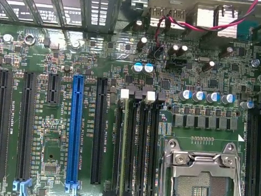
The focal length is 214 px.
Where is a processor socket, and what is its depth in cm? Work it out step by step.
Pixel: (203, 190)
Edge pixels: (160, 185), (241, 191)
Span in the image = √((241 − 160)² + (191 − 185)²) = 81 px
Real span ≈ 7.6 cm
Depth = focal length × real span ÷ span in the image = 214 × 7.6 ÷ 81 = 20.1 cm
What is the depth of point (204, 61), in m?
0.199
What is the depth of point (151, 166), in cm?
19.0
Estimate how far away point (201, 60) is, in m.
0.199
